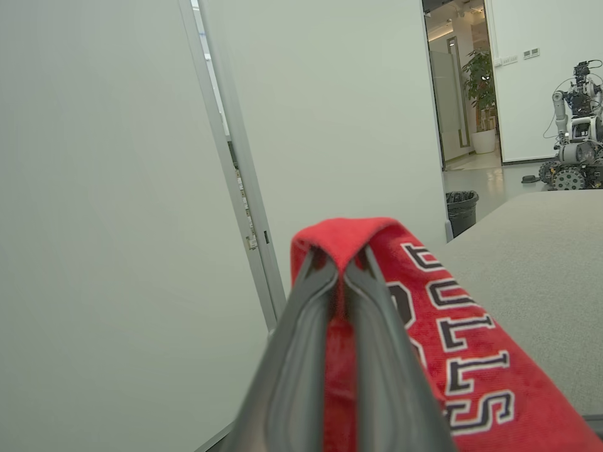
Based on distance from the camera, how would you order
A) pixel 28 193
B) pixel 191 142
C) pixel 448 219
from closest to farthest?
pixel 28 193
pixel 191 142
pixel 448 219

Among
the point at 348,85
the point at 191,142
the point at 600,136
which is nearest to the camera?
the point at 191,142

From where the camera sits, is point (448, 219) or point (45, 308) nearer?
point (45, 308)

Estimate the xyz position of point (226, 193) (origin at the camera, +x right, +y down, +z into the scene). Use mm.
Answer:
(-176, -77, 748)

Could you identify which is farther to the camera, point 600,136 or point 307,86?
point 600,136

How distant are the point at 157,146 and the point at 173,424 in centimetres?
59.1

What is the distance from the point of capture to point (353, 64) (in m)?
0.983

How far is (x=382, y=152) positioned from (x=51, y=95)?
2.954 feet

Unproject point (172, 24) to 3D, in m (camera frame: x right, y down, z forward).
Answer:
(-0.274, -0.429, 0.654)

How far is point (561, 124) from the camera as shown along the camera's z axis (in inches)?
86.84

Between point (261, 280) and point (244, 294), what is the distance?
0.056 m

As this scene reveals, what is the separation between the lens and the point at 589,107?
201.2cm

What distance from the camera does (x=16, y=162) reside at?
515 mm

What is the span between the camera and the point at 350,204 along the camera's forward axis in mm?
993

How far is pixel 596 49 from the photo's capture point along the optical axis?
2.649m

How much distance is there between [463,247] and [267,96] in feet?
2.073

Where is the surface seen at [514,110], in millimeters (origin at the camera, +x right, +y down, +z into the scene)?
(2618, -1419, 3475)

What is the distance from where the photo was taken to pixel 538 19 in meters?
3.010

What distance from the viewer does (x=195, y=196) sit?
70.3 centimetres

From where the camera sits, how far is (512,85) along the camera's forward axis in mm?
3417

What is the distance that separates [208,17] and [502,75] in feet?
13.465

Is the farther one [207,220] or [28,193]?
[207,220]

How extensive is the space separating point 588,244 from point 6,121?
3.632ft
